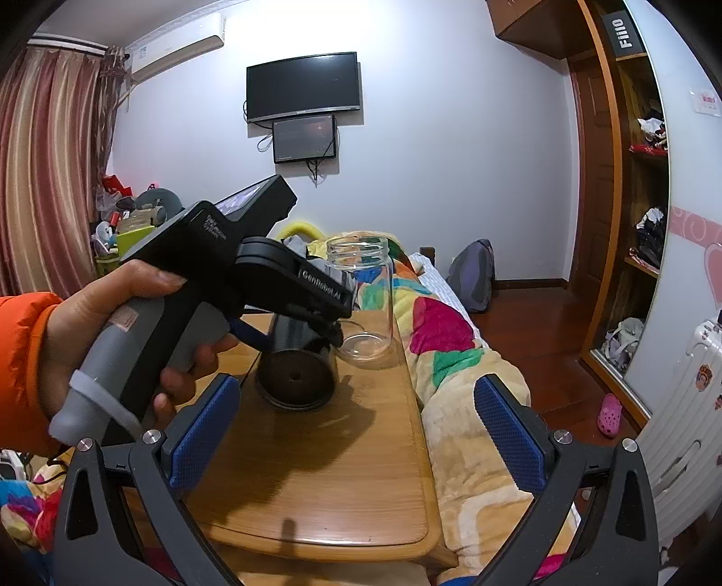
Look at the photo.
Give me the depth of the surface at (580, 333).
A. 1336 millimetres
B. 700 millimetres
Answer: A. 1336 millimetres
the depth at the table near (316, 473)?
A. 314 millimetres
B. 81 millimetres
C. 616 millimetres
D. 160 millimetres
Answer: D. 160 millimetres
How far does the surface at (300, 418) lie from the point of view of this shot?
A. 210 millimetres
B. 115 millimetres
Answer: A. 210 millimetres
